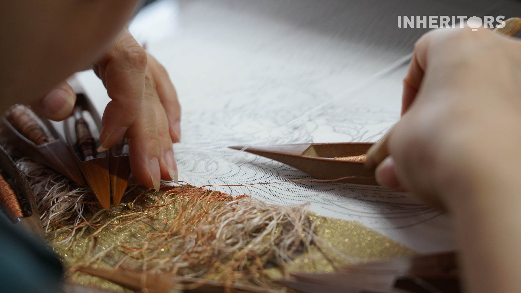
width of the thread spool near 83,135	9 millimetres
the thread spool near 83,135 depth value	322 millimetres
